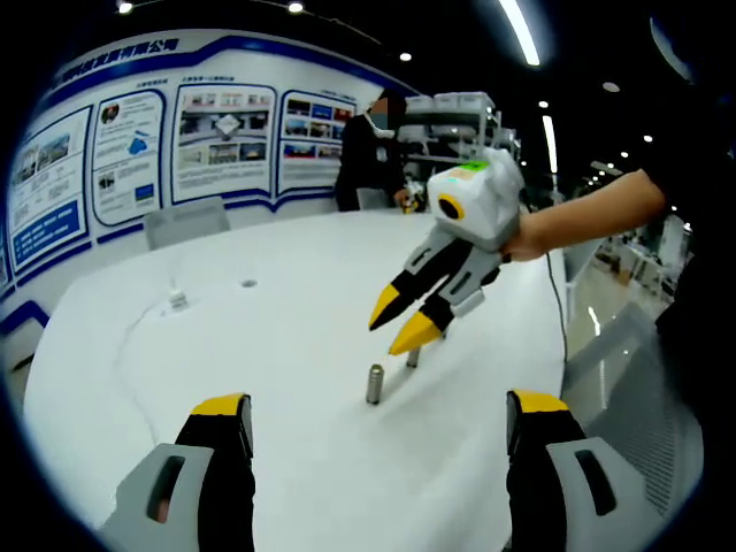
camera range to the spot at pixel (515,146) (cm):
271.6
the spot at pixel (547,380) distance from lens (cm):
28.1
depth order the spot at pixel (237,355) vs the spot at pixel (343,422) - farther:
spot at pixel (237,355)
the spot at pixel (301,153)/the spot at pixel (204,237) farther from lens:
spot at pixel (301,153)
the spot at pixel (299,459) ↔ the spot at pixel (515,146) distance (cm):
393.9
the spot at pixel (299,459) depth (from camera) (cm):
18.1
